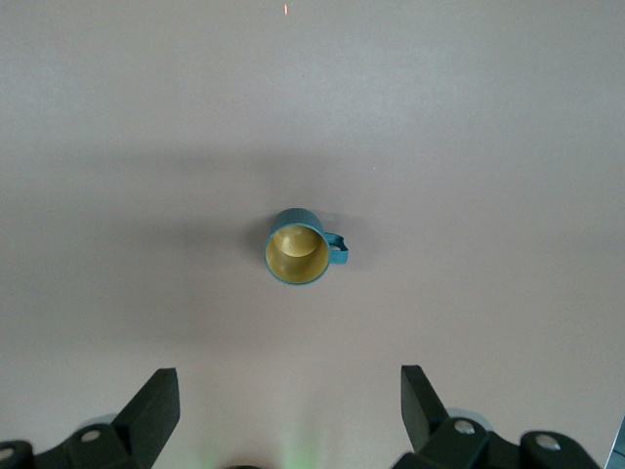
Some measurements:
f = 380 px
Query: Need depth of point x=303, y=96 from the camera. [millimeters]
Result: 487
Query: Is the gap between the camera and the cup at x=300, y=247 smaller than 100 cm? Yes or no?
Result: yes
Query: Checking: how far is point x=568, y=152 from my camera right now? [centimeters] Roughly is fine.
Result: 52
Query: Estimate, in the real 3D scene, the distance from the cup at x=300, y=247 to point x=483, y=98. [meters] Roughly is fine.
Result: 0.32
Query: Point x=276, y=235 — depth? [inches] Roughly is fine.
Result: 21
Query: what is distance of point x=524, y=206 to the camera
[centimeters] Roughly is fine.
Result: 54
